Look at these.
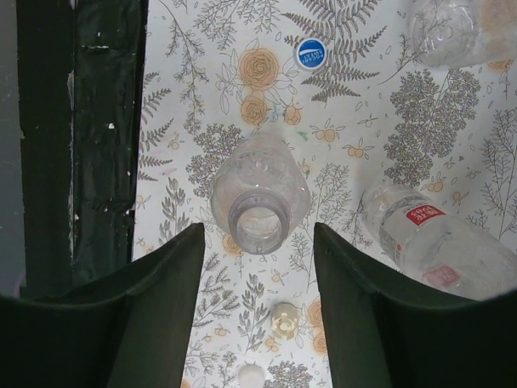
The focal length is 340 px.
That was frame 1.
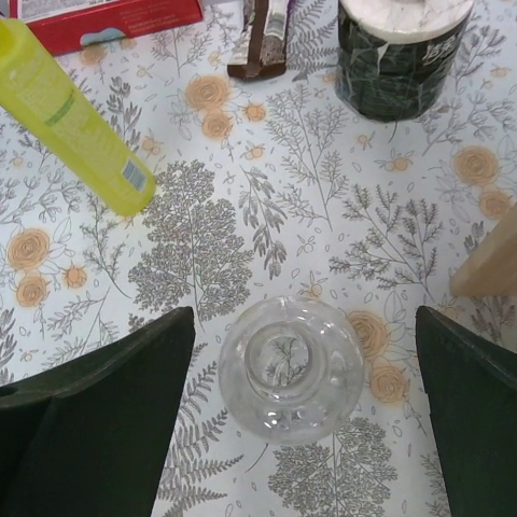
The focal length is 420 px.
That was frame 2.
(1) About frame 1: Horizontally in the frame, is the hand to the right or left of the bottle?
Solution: Left.
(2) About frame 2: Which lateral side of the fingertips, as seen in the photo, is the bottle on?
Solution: Left.
